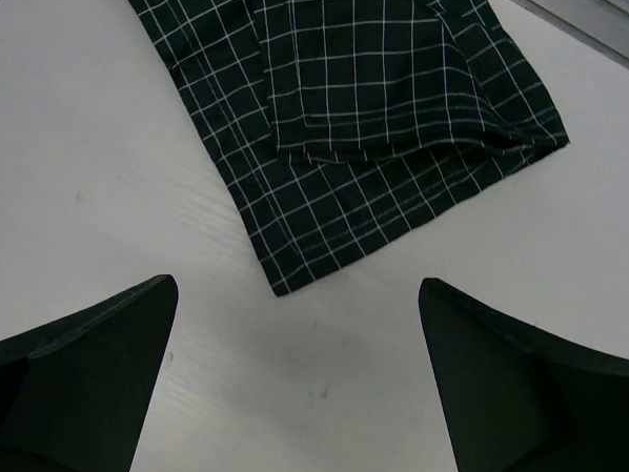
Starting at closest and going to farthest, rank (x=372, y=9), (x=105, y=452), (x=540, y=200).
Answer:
(x=105, y=452), (x=372, y=9), (x=540, y=200)

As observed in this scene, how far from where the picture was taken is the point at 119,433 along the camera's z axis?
10.7cm

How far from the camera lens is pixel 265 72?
0.25 metres

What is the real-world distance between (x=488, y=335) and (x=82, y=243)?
9.20 inches

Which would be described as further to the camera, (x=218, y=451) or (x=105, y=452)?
(x=218, y=451)

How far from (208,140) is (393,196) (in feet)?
0.39

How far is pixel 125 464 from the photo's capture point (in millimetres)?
110

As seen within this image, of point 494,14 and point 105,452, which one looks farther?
point 494,14

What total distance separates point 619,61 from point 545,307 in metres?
0.17

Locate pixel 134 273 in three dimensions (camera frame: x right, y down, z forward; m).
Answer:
(-0.109, 0.023, 0.248)

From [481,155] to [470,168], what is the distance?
1.1 cm

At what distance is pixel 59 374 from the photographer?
0.268 ft

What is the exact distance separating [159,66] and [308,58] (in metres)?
0.09

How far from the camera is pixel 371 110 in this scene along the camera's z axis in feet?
0.79

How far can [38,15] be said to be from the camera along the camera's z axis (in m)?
0.24

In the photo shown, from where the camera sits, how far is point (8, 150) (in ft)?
0.79

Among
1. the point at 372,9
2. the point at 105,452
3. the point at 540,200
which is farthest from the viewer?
the point at 540,200

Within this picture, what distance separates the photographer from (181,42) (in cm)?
24.5

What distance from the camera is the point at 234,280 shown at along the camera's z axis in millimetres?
248

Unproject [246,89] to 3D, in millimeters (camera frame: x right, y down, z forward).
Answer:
(-41, -89, 249)

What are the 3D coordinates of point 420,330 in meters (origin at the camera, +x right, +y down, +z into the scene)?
(0.066, 0.059, 0.256)

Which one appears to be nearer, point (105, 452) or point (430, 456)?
point (105, 452)

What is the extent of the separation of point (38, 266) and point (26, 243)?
1.5cm
